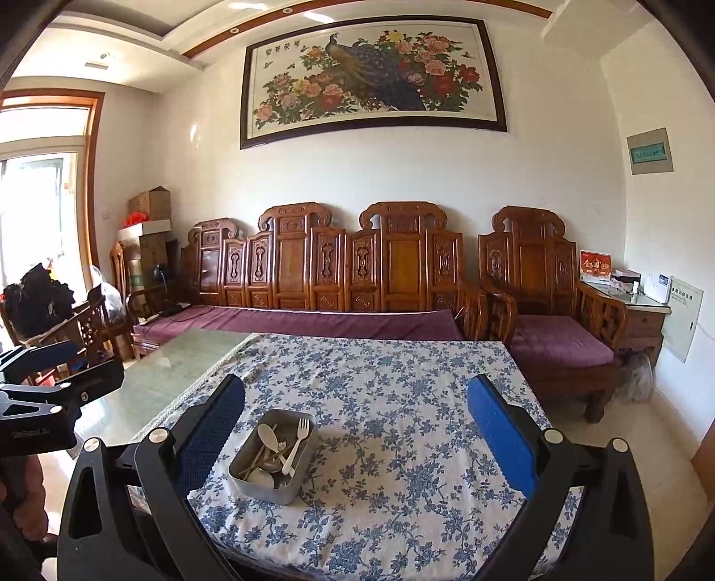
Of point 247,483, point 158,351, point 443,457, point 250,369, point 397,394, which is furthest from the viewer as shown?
point 158,351

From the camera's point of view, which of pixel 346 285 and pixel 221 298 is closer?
pixel 346 285

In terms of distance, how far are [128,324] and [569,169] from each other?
322.0 cm

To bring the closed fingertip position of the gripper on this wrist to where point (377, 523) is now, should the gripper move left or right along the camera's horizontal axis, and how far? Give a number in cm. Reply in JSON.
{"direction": "right", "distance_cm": 3.4}

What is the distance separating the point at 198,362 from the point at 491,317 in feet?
3.969

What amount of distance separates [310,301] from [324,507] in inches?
55.39

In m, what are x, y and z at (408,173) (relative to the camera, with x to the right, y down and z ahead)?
(0.314, -0.771, 1.513)

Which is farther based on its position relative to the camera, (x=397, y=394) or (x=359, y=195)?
(x=359, y=195)

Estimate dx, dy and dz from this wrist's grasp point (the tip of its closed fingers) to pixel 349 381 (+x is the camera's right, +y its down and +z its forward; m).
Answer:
(-0.019, 0.187, 0.624)

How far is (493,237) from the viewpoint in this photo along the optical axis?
1.456 metres

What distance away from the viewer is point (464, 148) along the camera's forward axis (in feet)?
4.559

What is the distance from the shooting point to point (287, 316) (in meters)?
1.592

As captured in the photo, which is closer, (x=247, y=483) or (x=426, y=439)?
(x=247, y=483)

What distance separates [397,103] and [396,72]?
249 millimetres

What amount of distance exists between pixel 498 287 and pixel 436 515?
1361 mm

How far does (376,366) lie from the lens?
82.2cm

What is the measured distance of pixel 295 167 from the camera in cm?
163.4

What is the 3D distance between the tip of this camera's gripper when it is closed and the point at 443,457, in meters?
0.462

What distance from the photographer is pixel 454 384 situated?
27.76 inches

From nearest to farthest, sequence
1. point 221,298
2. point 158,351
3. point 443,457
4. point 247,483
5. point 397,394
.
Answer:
point 247,483 → point 443,457 → point 397,394 → point 158,351 → point 221,298

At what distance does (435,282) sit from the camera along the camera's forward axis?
60.87 inches

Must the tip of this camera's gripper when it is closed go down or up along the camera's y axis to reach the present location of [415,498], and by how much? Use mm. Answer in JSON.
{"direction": "down", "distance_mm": 301}

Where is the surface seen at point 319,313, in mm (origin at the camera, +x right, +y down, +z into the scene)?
(-219, 67, 1632)

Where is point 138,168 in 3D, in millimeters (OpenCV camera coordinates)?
(-2183, -1337, 1872)

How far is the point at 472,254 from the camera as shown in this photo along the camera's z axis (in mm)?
1557

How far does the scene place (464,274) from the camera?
1565mm

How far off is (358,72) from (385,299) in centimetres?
151.5
